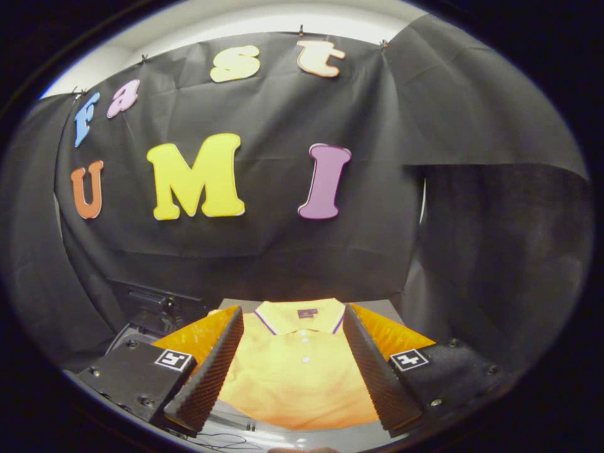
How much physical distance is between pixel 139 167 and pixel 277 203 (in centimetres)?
56.8

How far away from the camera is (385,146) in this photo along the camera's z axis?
0.578 metres

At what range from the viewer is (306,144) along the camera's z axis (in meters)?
0.588

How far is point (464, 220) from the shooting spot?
1.380 feet

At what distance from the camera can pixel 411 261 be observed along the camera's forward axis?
674mm

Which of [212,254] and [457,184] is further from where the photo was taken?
[212,254]

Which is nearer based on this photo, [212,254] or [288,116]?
[288,116]

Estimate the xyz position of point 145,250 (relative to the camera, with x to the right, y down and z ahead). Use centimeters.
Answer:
(-64.5, 11.0, 64.6)

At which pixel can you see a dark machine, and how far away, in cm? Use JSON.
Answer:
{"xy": [156, 304], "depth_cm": 37.1}

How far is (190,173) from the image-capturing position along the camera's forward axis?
57.8 centimetres

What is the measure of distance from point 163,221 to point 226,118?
0.477 metres

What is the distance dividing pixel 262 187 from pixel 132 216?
56.6 cm

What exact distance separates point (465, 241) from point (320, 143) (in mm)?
552

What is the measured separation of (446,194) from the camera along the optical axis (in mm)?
492

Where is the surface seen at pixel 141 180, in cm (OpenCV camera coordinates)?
(-60.0, -20.0, 56.3)

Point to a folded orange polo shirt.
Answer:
[297, 377]

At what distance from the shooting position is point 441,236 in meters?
0.533

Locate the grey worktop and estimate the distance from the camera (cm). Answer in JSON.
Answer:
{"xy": [384, 306], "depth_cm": 37.9}

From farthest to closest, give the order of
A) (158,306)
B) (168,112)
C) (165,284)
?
(165,284) > (168,112) > (158,306)

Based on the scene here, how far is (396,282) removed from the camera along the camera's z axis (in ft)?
2.300
